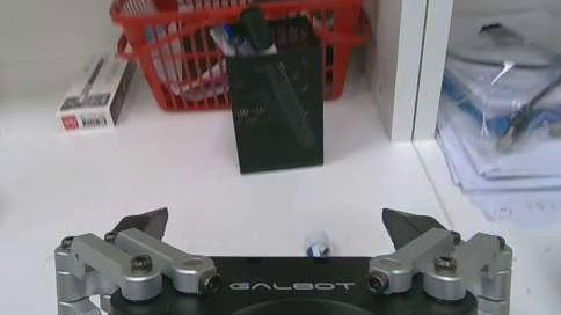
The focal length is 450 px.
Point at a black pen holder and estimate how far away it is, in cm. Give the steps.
Location: (274, 87)
Edges: (232, 99), (321, 89)
Size in pixels = √((321 - 232)² + (99 - 89)²) = 90 px
Real size ≈ 6.9 cm
Distance = focal length × real size / size in pixels = 450 × 6.9 / 90 = 34.5 cm
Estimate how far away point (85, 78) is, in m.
0.52
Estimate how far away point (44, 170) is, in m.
0.42
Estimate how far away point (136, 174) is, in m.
0.40
